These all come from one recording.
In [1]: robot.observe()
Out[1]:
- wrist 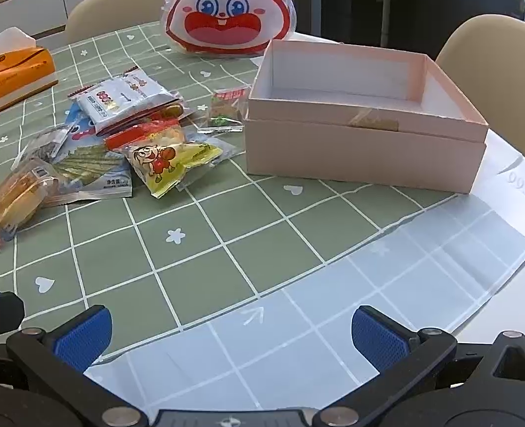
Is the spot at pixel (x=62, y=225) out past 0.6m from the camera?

No

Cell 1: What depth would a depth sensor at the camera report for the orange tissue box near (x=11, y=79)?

0.465m

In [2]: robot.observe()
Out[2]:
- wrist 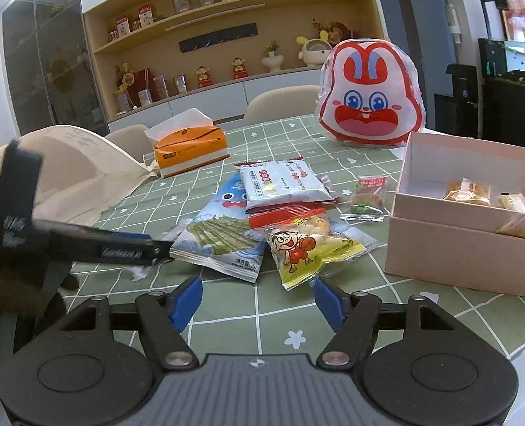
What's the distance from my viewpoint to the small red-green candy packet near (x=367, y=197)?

0.285m

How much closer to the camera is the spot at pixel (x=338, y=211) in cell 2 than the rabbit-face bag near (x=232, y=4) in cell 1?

0.224m

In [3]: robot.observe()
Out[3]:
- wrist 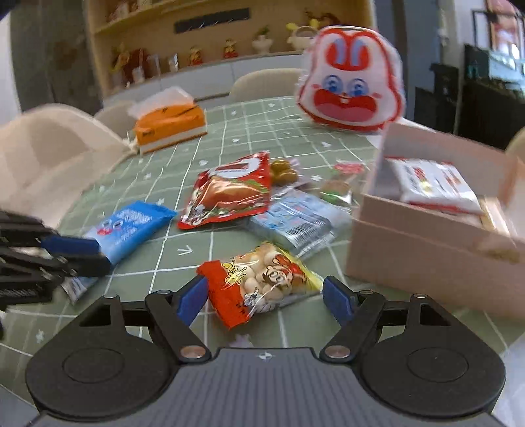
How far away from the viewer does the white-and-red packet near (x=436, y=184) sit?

0.179m

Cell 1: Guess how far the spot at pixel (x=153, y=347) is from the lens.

0.191m

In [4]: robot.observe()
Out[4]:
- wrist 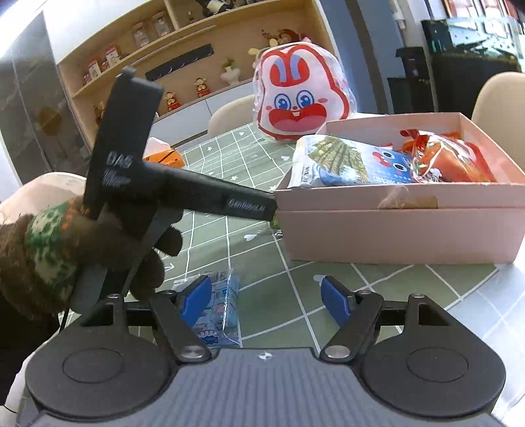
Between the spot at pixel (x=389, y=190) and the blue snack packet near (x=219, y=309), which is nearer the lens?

The spot at pixel (x=389, y=190)

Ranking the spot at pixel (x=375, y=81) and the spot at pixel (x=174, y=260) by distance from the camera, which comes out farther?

The spot at pixel (x=375, y=81)

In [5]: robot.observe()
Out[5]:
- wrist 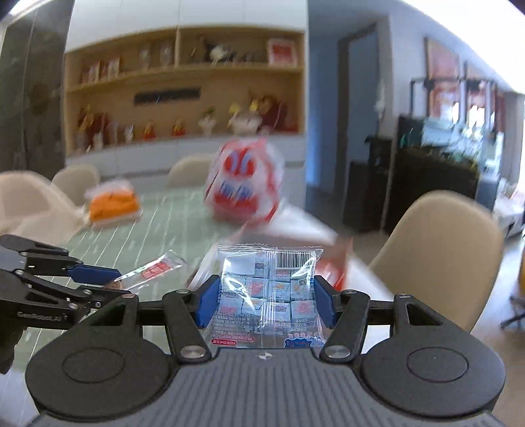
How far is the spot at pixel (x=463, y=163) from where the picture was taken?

1.375m

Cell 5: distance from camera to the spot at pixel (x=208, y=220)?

0.647m

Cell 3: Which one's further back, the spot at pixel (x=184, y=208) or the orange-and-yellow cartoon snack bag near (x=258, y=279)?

The spot at pixel (x=184, y=208)

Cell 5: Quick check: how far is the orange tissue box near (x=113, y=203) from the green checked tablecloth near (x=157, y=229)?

0.171m

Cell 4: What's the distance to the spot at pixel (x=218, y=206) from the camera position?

0.151m

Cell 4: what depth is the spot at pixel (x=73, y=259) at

0.130m

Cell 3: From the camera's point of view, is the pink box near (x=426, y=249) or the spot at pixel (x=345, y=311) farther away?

The pink box near (x=426, y=249)

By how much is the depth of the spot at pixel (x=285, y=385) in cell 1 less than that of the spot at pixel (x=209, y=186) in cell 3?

0.096m

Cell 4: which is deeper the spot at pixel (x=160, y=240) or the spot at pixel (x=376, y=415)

The spot at pixel (x=160, y=240)

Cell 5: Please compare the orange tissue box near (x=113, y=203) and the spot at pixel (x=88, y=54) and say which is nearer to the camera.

The orange tissue box near (x=113, y=203)

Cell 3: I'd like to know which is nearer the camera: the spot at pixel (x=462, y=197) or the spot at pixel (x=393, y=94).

The spot at pixel (x=462, y=197)

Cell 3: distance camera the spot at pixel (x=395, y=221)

0.128m

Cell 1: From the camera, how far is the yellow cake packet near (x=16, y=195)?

0.259m

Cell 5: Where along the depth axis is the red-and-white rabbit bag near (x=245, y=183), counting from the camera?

0.587m

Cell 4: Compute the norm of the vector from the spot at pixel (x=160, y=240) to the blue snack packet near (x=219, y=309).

0.073m

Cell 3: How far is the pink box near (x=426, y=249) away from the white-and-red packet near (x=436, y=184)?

0.095m

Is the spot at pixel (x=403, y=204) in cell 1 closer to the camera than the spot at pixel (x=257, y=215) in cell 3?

No

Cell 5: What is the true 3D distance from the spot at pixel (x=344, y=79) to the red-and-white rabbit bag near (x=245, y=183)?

2.989m

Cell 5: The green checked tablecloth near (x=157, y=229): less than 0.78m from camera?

Yes

